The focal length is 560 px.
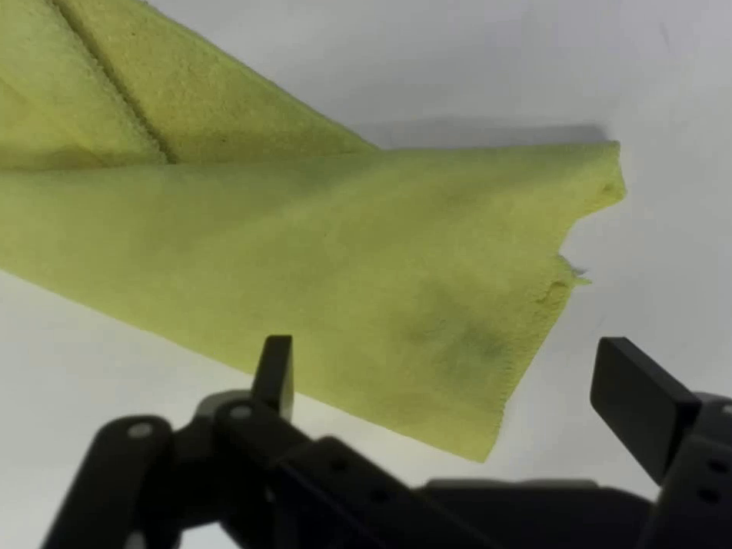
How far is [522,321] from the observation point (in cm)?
27.5

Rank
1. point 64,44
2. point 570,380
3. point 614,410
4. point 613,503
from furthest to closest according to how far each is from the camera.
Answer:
point 570,380, point 64,44, point 614,410, point 613,503

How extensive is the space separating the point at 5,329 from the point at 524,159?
26.1 cm

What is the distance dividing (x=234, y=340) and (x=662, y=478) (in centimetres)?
19.2

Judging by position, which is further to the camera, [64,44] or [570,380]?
[570,380]

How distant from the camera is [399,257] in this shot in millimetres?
266

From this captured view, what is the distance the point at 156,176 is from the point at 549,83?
0.179 m

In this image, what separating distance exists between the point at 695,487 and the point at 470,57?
8.13 inches

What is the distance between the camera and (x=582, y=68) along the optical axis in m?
0.254

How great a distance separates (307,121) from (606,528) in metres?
0.206

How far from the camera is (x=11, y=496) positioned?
286 mm

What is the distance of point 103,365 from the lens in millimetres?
274

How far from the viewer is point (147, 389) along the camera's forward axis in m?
0.277

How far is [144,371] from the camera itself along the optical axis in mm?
275

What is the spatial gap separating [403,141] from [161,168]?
0.358ft

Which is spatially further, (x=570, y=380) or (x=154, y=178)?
(x=570, y=380)

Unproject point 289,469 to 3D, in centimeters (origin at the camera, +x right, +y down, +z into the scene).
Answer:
(-1.2, 3.1, 9.0)

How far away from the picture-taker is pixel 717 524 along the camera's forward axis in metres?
0.080

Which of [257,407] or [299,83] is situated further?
[299,83]

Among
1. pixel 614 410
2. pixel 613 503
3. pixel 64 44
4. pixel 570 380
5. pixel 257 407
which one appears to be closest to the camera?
pixel 613 503

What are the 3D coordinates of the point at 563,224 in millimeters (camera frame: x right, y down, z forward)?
(91, -23, 266)

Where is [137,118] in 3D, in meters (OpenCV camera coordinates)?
(-0.102, -0.070, 0.248)

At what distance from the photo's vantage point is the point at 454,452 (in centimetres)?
28.5
